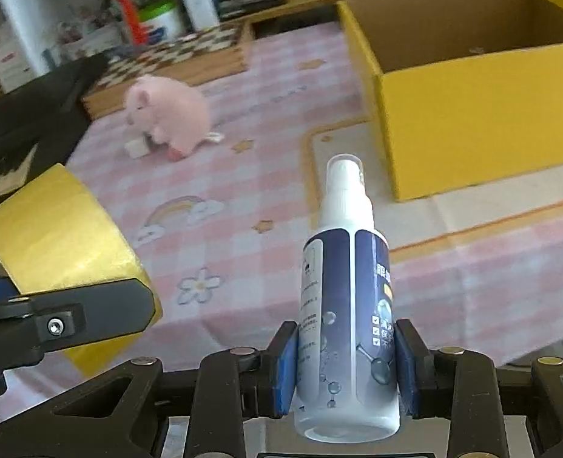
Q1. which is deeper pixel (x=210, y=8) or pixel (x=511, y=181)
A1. Pixel (x=210, y=8).

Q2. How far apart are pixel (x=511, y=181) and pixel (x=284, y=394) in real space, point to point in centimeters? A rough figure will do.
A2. 32 cm.

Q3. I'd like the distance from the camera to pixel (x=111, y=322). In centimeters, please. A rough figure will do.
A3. 14 cm.

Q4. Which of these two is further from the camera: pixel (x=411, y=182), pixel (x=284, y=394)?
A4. Pixel (x=411, y=182).

